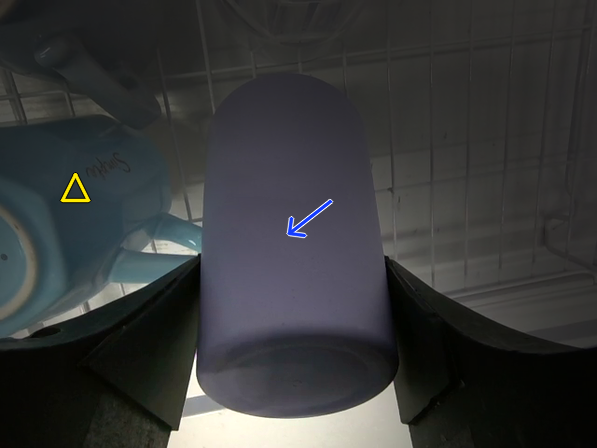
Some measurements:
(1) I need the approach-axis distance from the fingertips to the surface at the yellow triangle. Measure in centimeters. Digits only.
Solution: 0.7
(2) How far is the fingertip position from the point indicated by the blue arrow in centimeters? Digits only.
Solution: 4.1
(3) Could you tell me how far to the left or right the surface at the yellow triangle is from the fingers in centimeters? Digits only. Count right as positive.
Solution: -7.4
